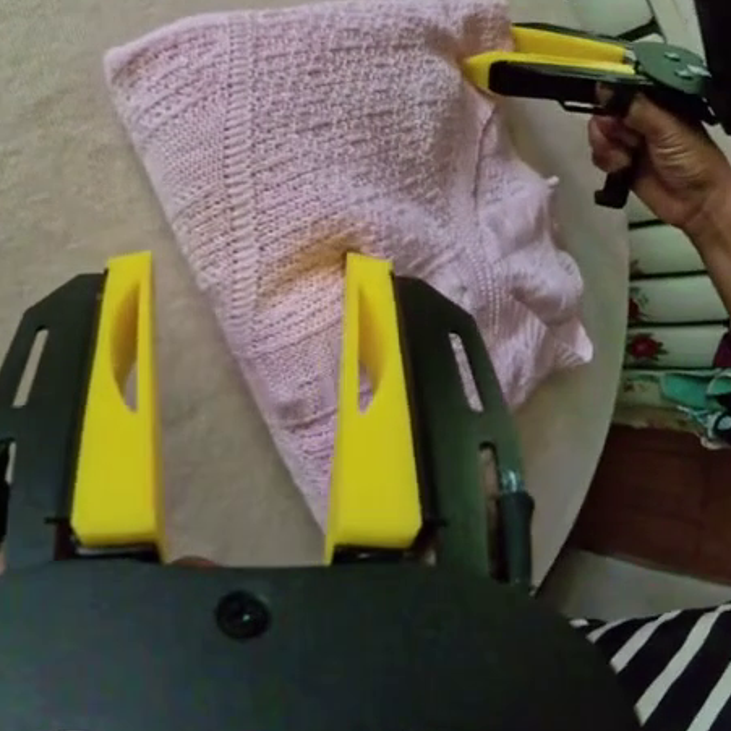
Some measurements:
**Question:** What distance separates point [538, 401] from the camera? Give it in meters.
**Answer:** Approximately 0.388 m

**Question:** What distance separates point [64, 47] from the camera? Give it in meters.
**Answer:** Approximately 0.132 m

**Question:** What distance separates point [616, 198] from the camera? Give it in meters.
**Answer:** Approximately 0.312 m

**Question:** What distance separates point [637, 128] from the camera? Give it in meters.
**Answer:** Approximately 0.252 m

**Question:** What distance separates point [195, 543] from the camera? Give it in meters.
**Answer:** Approximately 0.189 m

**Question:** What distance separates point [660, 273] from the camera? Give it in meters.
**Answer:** Approximately 0.969 m

